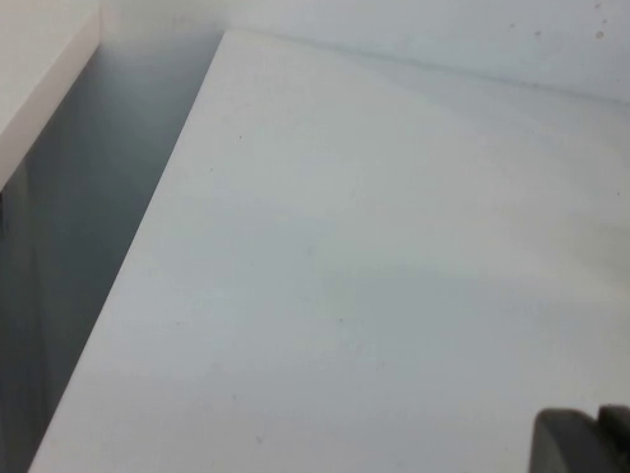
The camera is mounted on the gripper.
**Question:** So how far away from us is the point at (241, 83) in this picture (mm)? Return JSON.
**Answer:** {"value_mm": 509}

**Question:** Which of these is closer to the viewer: the point at (291, 50) or the point at (273, 139)? Return JSON.
**Answer:** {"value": "point at (273, 139)"}

**Question:** How far do you reckon the point at (291, 50) is from the point at (273, 139) (mm)? Return JSON.
**Answer:** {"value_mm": 127}

**Question:** Determine the distance from the point at (209, 74) to the point at (31, 80). Give it in mm. Return JSON.
**Answer:** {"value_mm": 113}

**Question:** Is the distance from the camera to the point at (31, 80) smaller than the distance from the camera to the point at (116, 344)? Return JSON.
**Answer:** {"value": false}

**Question:** Checking: how far is the point at (290, 300) from the point at (241, 83) (mm)? Return JSON.
**Answer:** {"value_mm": 209}

**Question:** Depth estimate for the point at (209, 74), please. Give it in mm. Return JSON.
**Answer:** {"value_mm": 511}

**Question:** So how far away from us is the point at (290, 300) in this picture (mm)? Return JSON.
**Answer:** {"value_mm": 349}

